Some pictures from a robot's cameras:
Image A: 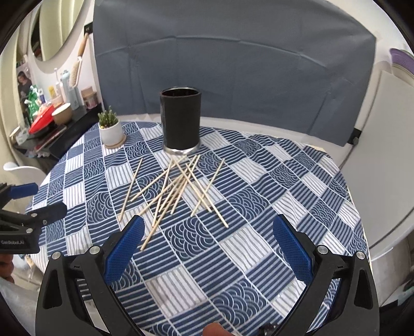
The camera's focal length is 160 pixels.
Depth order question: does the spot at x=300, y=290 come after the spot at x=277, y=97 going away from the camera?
Nope.
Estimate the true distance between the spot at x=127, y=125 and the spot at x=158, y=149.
About 216 mm.
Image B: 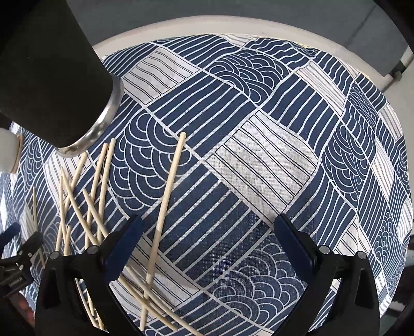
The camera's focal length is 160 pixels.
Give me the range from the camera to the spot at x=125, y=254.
About 77 mm.
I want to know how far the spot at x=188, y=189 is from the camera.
About 123 mm.
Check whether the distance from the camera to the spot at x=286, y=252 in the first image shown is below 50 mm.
Nope.
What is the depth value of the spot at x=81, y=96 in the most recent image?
About 93 mm.
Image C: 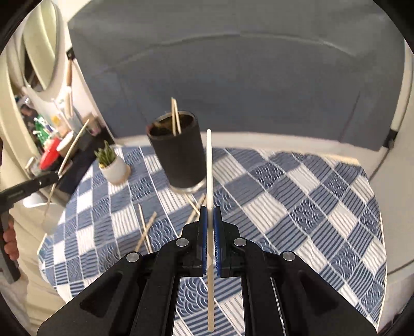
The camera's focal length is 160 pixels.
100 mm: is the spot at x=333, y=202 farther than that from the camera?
Yep.
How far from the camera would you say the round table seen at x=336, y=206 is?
About 283 mm.
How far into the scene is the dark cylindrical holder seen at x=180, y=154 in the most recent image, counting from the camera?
About 303 mm.
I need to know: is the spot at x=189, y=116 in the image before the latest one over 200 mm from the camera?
Nope.
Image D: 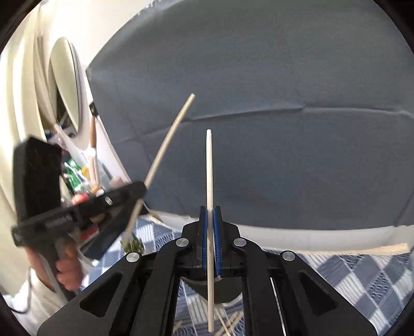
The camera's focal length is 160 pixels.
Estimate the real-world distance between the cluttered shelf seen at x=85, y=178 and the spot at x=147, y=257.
About 873 mm.
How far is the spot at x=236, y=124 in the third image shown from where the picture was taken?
About 480 mm.
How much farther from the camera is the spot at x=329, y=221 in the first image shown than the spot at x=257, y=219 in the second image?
178 mm.
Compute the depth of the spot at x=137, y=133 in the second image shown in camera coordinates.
About 137 mm.
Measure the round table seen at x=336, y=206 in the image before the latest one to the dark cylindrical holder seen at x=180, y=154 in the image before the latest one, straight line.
About 383 mm.
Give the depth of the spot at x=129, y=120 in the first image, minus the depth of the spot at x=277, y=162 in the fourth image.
360 mm.
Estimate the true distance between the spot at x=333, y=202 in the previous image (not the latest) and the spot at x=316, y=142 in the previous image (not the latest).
About 242 mm.
